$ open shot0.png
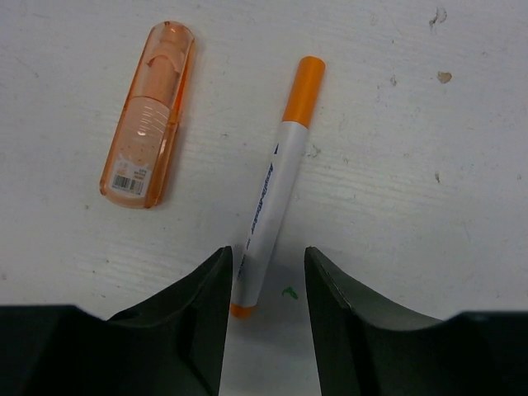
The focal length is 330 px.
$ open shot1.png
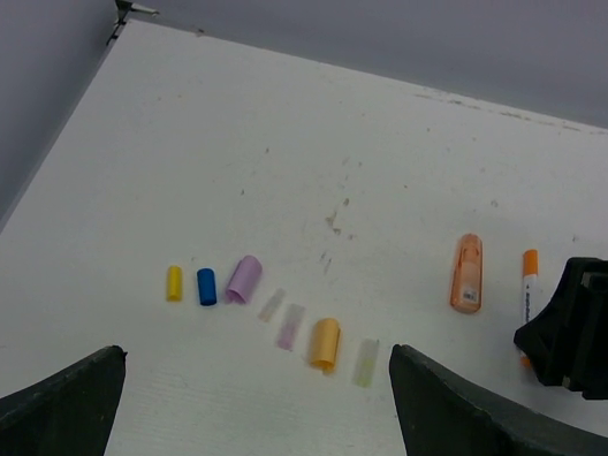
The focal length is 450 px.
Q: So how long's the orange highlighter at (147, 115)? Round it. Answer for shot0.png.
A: Based on the photo, the length of the orange highlighter at (147, 115) is estimated at 8 centimeters.
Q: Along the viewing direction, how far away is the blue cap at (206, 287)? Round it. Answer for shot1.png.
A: From the lens, the blue cap at (206, 287) is about 39 centimeters away.
